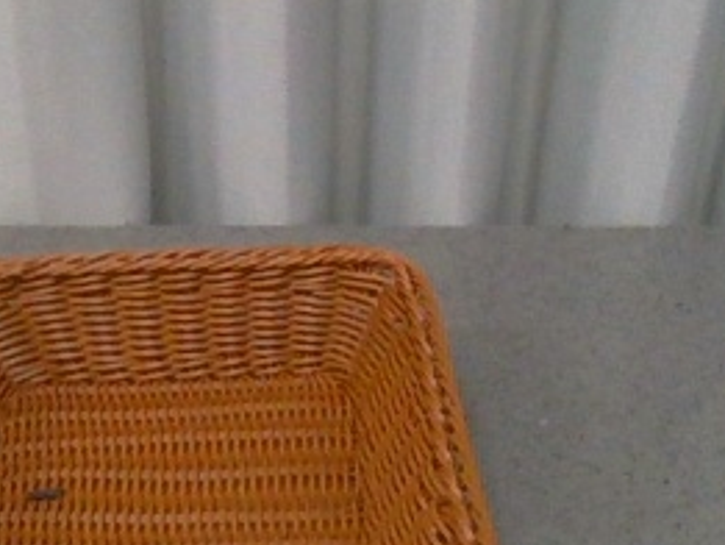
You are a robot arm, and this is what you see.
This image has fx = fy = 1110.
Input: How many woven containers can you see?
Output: There is one woven container.
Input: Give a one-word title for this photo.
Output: Basket
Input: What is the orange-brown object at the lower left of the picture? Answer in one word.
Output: Basket
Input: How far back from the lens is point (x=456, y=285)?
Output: Point (x=456, y=285) sits about 0.684 m away.
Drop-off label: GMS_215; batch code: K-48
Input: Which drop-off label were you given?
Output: GMS_215
